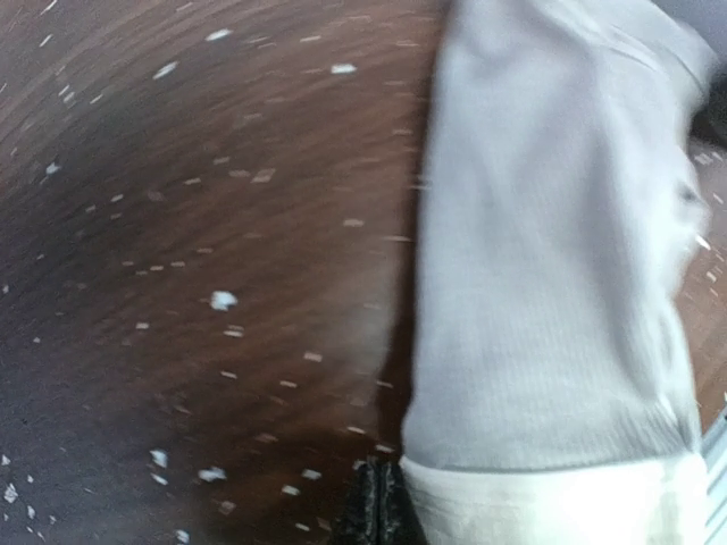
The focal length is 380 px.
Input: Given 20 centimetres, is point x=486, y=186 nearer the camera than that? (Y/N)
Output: Y.
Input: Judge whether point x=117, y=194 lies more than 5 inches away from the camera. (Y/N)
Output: N.
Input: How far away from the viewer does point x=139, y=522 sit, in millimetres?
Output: 87 millimetres.
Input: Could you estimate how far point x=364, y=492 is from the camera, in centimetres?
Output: 7.7 centimetres.
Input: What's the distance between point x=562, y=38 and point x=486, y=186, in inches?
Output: 2.8 inches.
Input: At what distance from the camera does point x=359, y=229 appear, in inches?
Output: 3.9 inches.
